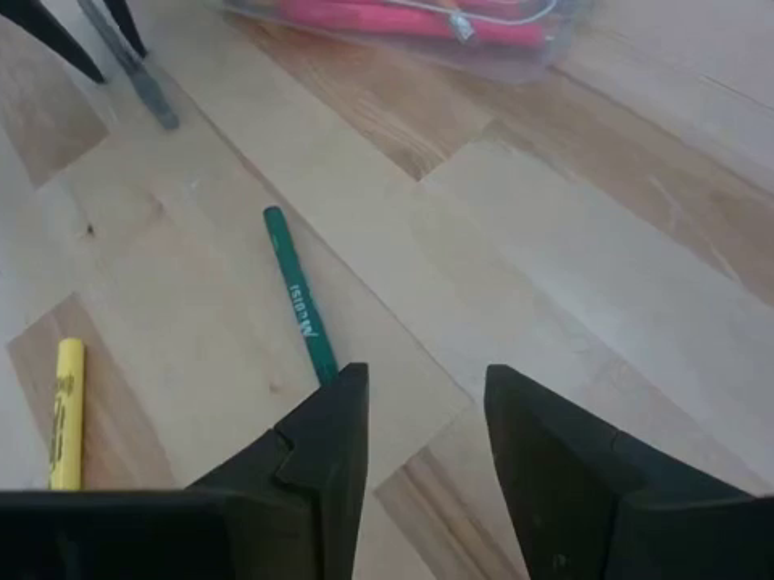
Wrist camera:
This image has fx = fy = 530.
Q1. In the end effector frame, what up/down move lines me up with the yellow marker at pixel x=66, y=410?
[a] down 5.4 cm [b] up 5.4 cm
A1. [a] down 5.4 cm

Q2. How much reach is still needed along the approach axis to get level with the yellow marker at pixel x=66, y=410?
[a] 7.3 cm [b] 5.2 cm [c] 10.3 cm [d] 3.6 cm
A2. [a] 7.3 cm

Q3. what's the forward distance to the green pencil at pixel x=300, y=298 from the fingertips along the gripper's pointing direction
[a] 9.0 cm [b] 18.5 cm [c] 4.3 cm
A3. [a] 9.0 cm

